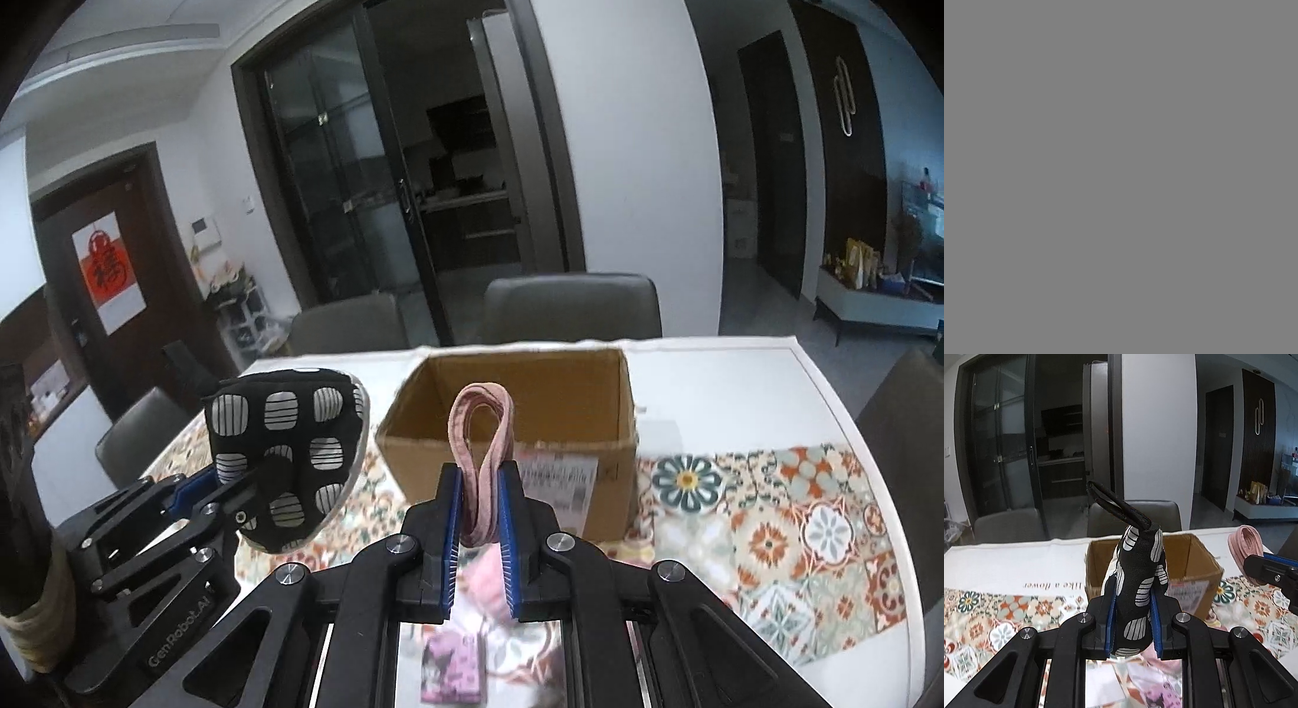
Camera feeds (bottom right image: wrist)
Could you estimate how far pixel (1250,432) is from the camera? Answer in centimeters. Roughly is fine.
Around 187 cm.

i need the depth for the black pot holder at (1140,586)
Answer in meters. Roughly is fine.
About 0.09 m.

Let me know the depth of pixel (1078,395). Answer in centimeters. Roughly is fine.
Pixel (1078,395) sits about 270 cm away.

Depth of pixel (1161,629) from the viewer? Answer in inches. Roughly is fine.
3 in or so.

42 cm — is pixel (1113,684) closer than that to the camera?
yes

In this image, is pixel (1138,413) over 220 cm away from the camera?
no

